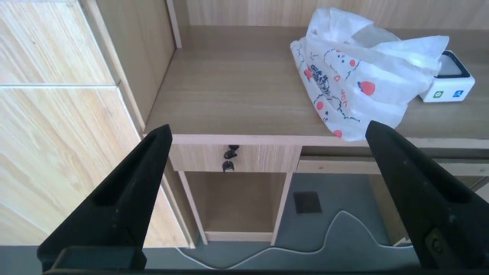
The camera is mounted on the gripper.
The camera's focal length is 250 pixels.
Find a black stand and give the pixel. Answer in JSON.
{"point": null}
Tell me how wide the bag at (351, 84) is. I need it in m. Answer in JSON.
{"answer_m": 0.241}
